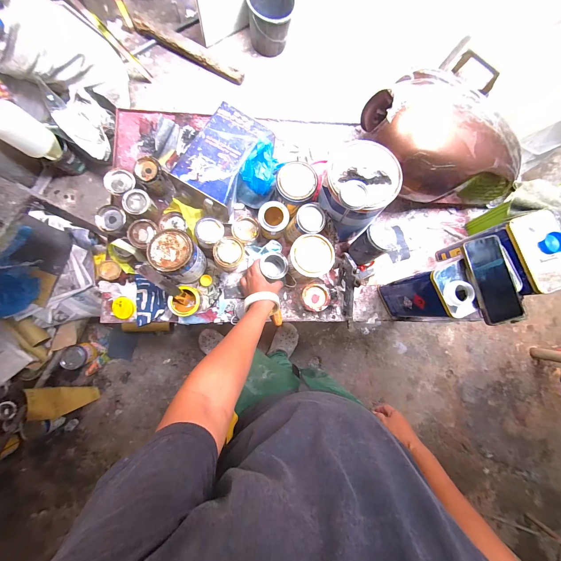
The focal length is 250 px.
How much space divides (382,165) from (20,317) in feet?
4.695

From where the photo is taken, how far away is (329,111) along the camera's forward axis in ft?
5.149

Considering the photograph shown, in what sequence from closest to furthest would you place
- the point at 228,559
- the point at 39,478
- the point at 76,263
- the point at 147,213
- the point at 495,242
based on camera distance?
the point at 228,559 < the point at 495,242 < the point at 147,213 < the point at 76,263 < the point at 39,478

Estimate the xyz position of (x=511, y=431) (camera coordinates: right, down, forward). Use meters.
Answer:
(1.333, 0.870, 1.451)

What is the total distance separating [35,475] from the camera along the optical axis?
4.115ft

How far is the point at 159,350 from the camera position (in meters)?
1.336

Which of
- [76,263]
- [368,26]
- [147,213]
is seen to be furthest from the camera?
[368,26]

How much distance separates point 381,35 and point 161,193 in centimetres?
162.0

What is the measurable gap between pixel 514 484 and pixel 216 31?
10.408ft

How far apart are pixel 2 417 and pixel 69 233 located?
0.825 metres

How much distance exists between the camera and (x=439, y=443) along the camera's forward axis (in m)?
1.427

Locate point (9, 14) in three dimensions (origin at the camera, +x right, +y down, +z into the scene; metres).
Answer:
(-1.024, -1.006, 0.953)

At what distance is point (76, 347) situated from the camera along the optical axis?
1221mm

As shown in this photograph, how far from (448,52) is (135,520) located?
1.955 metres

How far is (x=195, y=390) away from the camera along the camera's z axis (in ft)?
1.176

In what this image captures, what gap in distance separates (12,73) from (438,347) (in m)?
2.421

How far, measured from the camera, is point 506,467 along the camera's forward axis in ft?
4.729

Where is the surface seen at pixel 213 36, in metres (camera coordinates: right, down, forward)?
(-0.408, -1.495, 1.540)

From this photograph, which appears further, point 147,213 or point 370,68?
point 370,68

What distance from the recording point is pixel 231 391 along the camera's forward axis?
1.302 ft

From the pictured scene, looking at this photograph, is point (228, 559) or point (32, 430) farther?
point (32, 430)

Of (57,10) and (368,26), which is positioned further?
(368,26)

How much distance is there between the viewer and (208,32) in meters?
1.508
